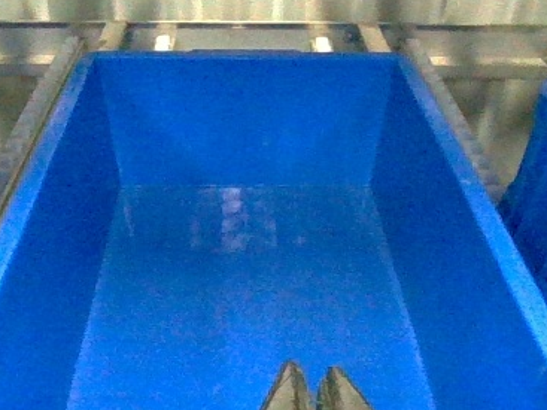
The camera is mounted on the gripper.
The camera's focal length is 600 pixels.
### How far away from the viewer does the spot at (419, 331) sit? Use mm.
520 millimetres.

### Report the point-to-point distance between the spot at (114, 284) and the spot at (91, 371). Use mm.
130 millimetres.

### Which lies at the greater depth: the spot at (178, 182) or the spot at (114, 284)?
The spot at (178, 182).

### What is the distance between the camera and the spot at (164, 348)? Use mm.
523 millimetres.

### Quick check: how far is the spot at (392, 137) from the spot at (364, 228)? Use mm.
103 millimetres.

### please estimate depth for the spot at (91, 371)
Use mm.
497 millimetres.

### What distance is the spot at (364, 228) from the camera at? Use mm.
668 millimetres.

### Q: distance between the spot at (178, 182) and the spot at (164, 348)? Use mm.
263 millimetres.

